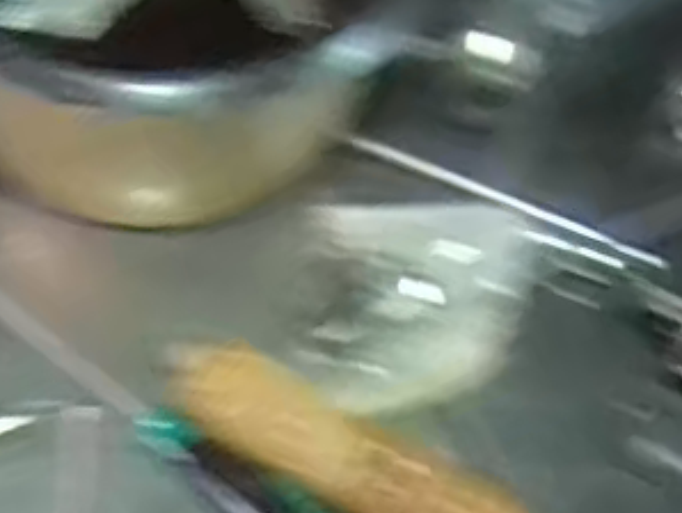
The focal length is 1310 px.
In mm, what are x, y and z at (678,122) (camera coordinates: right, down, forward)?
(197, -78, 810)

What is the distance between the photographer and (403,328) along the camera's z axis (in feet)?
2.274

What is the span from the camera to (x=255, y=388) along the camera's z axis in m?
0.637

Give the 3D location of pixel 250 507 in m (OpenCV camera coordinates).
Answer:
(-0.042, 0.116, 0.603)

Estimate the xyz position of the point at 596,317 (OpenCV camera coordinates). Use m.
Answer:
(0.137, 0.033, 0.736)

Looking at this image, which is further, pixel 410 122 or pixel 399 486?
pixel 410 122

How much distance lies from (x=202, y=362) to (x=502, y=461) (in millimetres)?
155

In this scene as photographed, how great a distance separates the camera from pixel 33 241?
0.758 m

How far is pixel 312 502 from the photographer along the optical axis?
617 millimetres

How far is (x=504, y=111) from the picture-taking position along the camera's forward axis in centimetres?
81.6

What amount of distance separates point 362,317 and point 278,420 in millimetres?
92

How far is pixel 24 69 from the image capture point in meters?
0.636

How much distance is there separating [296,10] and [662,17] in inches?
13.83

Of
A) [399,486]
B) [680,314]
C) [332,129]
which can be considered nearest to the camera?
[399,486]

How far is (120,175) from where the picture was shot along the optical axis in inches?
29.58

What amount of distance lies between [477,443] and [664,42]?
1.451 ft

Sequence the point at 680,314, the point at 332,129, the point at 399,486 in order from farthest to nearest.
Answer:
the point at 332,129 > the point at 680,314 > the point at 399,486

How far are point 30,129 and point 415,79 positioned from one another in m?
0.232

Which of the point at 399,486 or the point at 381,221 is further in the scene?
the point at 381,221

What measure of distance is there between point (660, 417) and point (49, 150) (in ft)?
1.201

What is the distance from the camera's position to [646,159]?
0.804m

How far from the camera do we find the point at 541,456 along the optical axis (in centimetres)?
66.7
